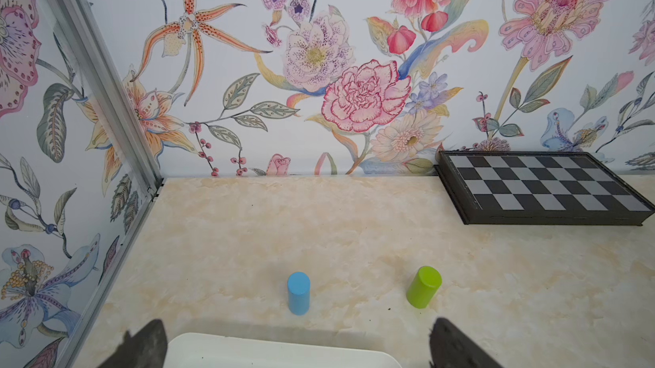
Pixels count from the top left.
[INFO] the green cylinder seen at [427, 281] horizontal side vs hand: right
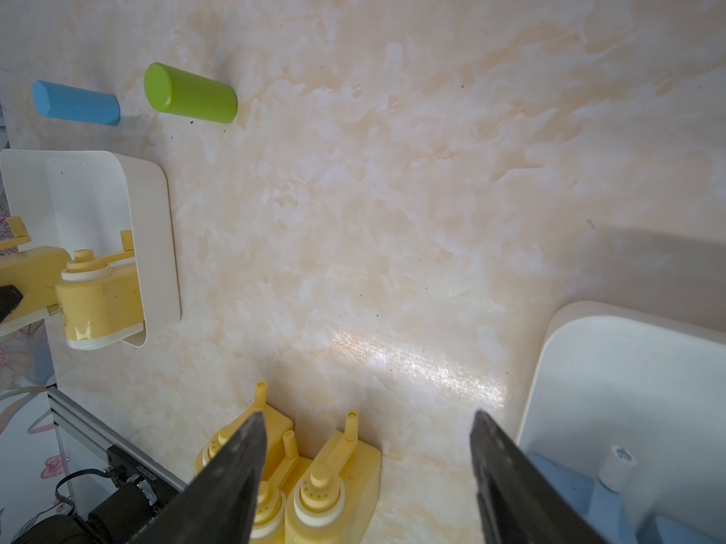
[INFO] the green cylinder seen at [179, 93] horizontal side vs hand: left
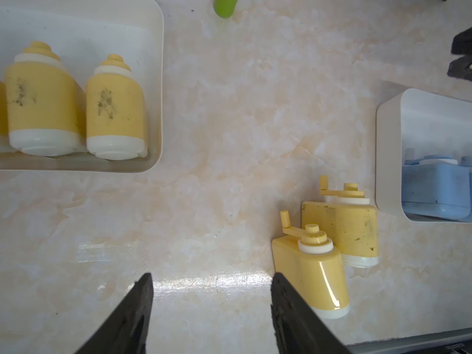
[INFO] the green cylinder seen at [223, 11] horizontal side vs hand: right
